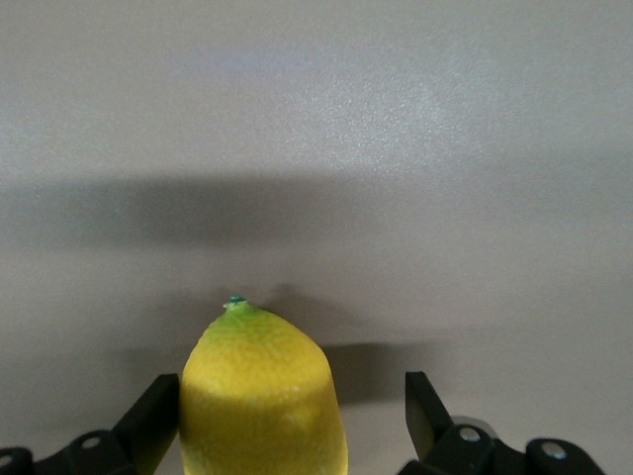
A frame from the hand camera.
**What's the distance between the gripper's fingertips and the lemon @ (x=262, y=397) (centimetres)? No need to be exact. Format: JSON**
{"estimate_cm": 4}

